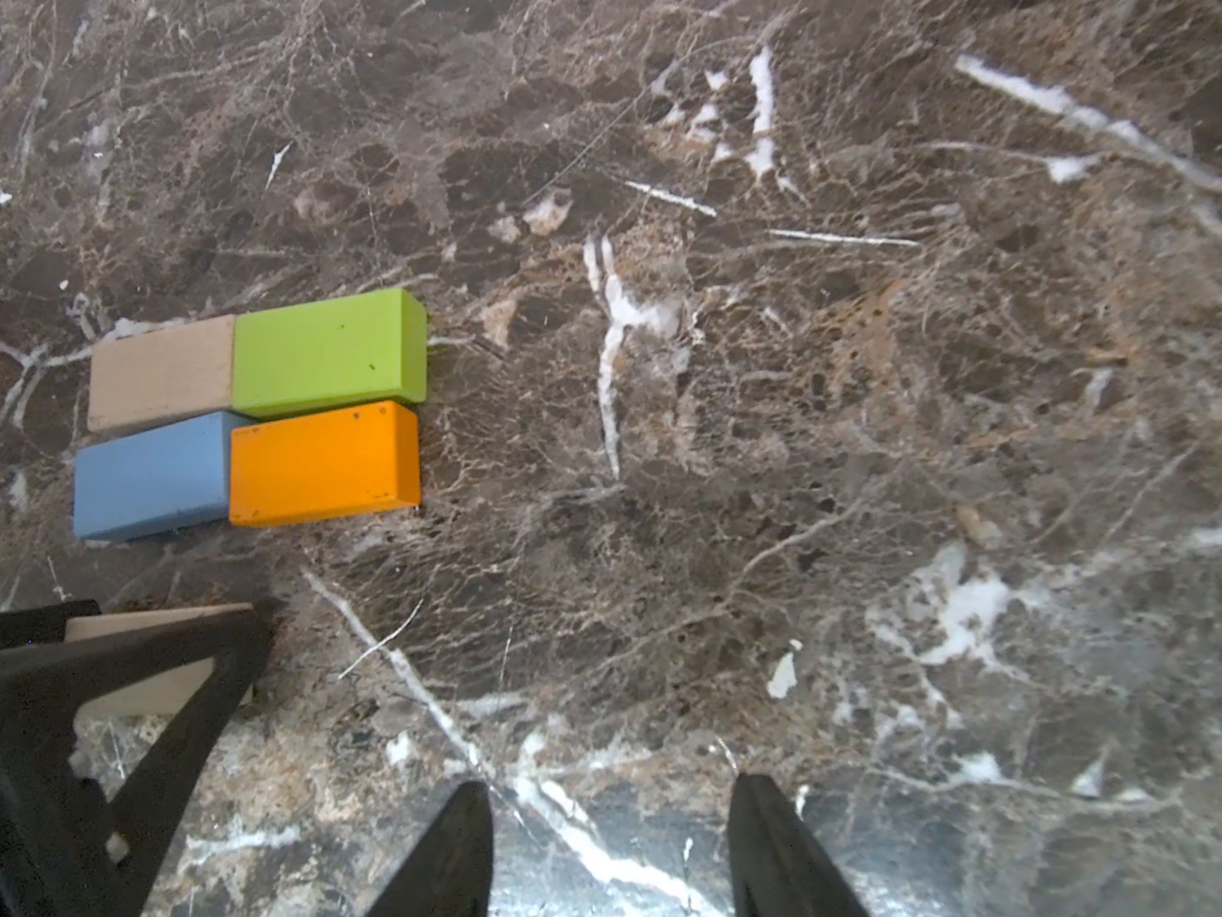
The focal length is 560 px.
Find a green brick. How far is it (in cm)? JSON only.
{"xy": [327, 353], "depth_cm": 17.2}
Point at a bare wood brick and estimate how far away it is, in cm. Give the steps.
Location: (161, 371)
Edge pixels: (152, 332), (174, 421)
Apparent size = √((174 - 152)² + (421 - 332)²) = 92 px
Real size ≈ 3.1 cm
Depth = focal length · real size / apparent size = 560 · 3.1 / 92 = 18.9 cm
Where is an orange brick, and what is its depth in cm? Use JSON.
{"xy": [322, 466], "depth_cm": 16.8}
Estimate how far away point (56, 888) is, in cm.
11.0
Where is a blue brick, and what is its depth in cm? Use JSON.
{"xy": [153, 475], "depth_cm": 18.0}
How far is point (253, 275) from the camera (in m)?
0.20
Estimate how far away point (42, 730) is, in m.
0.11
